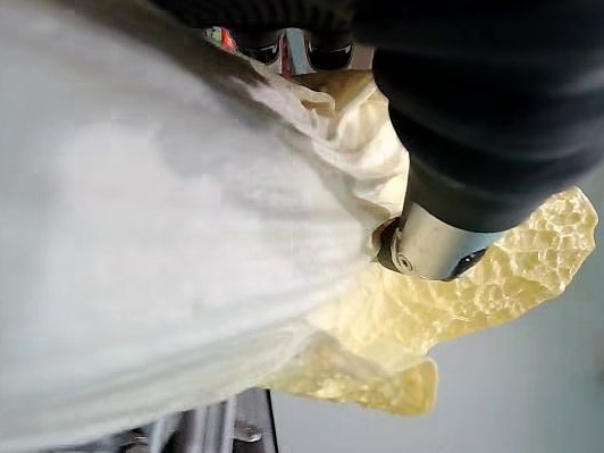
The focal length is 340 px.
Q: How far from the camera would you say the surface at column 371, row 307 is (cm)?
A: 14.1 centimeters.
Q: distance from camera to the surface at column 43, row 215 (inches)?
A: 3.2 inches.
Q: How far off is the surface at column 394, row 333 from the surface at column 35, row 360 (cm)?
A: 11.9 centimeters.
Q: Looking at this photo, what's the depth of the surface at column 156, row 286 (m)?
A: 0.099 meters.
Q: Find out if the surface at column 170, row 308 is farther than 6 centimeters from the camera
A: Yep.
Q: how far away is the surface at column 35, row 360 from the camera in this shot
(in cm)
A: 8.4 centimeters.
